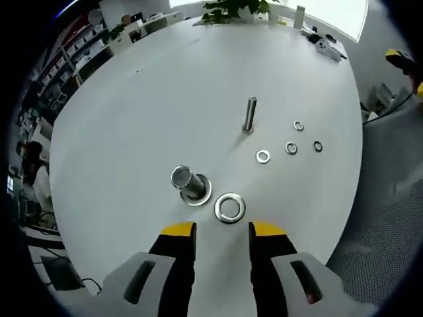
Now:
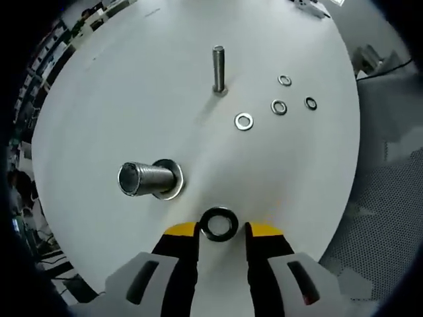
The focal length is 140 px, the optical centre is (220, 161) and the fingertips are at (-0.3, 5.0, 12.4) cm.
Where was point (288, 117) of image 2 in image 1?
[298, 156]
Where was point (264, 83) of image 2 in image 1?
[282, 127]
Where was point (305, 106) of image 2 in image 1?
[313, 148]
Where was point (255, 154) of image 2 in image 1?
[269, 182]
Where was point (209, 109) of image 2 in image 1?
[237, 143]
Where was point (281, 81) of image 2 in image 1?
[295, 126]
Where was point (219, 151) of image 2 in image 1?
[242, 176]
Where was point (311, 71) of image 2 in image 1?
[322, 118]
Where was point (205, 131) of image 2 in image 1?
[233, 160]
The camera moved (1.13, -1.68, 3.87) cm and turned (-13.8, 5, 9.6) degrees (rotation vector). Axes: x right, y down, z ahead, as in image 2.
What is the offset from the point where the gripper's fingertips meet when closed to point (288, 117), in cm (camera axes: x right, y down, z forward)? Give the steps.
Same point in image 1: (298, 156)
Lens distortion: too large to triangulate
Estimated depth ≈ 13.9 cm
Right of the camera ≈ 7.6 cm
Down from the camera ≈ -5.0 cm
From the fingertips = (right, down, depth) − fingertips = (7.6, -5.0, 13.9) − (-0.3, 5.0, 12.4) = (7.9, -10.0, 1.5) cm
Between the fingers? no
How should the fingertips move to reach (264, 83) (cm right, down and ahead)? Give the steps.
Same point in image 1: (282, 127)
Lens distortion: too large to triangulate
Estimated depth ≈ 14.5 cm
Right of the camera ≈ 5.3 cm
Down from the camera ≈ -9.4 cm
From the fingertips = (right, down, depth) − fingertips = (5.3, -9.4, 14.5) − (-0.3, 5.0, 12.4) = (5.6, -14.4, 2.1) cm
Between the fingers? no
